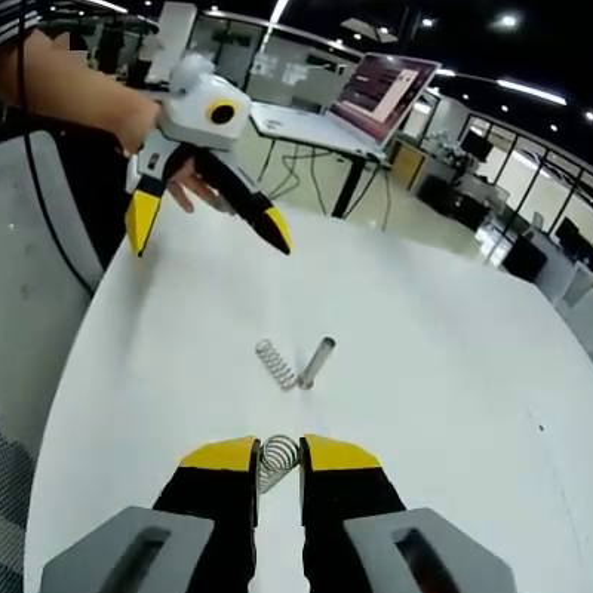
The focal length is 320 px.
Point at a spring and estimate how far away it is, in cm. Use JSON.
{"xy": [275, 362], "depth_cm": 29.1}
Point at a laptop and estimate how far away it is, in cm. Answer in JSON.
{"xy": [383, 88], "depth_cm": 57.0}
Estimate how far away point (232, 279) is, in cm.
37.4
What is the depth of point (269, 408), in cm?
25.4
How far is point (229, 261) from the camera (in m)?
0.40
